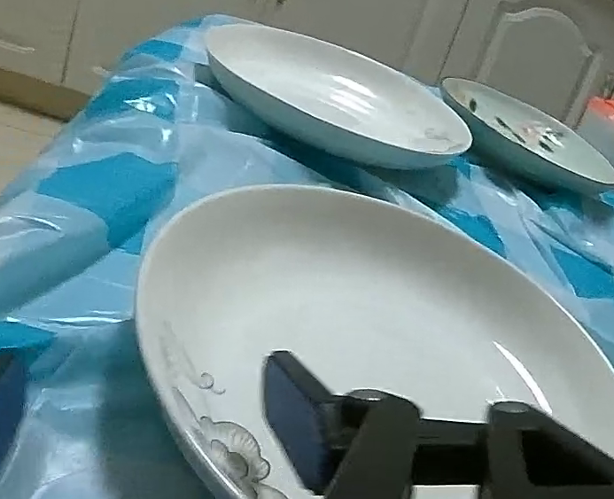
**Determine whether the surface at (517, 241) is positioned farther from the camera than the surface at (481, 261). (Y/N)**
Y.

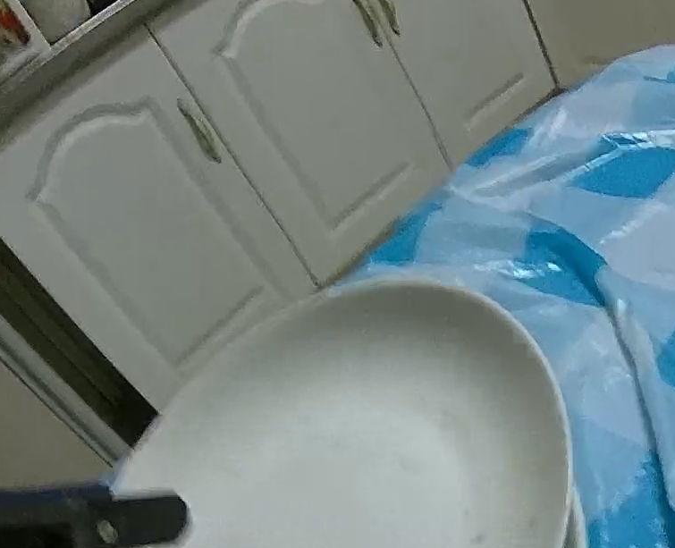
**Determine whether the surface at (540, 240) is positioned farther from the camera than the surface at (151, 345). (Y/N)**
N.

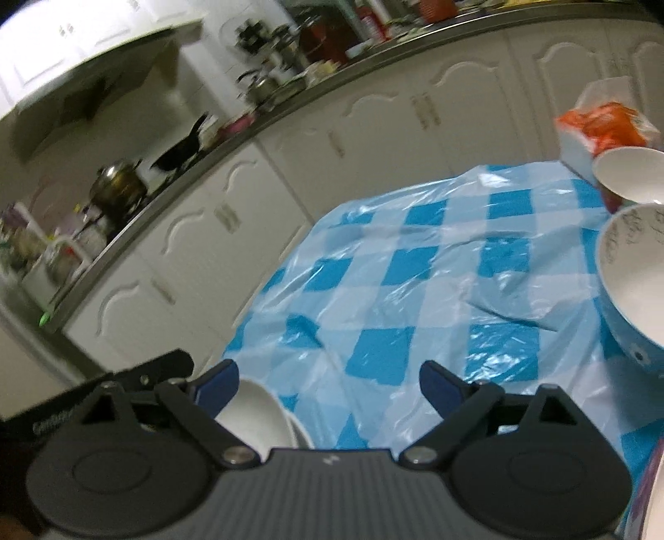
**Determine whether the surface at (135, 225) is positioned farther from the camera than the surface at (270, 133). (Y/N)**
N.

